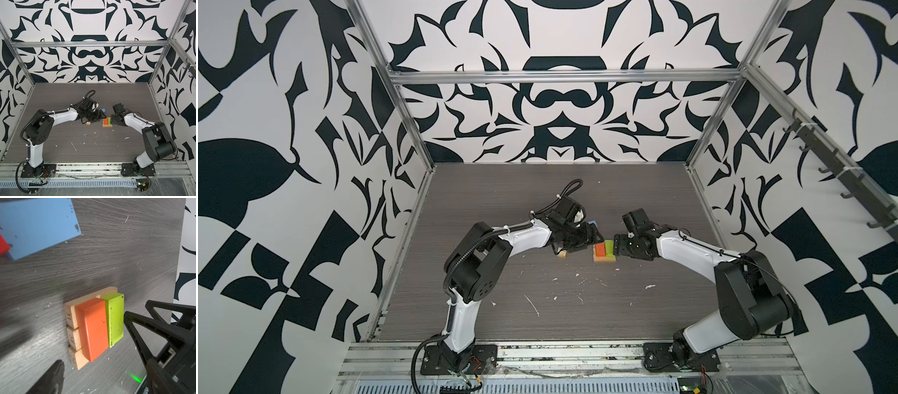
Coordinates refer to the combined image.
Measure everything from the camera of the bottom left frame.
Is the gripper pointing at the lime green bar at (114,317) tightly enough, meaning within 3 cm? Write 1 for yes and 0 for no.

1

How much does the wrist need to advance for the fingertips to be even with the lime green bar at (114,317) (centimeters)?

5.6

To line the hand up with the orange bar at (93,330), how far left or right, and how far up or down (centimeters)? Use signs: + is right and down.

(-0.9, -0.6)

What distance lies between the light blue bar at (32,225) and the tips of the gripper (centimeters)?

11.0

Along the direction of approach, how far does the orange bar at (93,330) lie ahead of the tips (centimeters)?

3.4

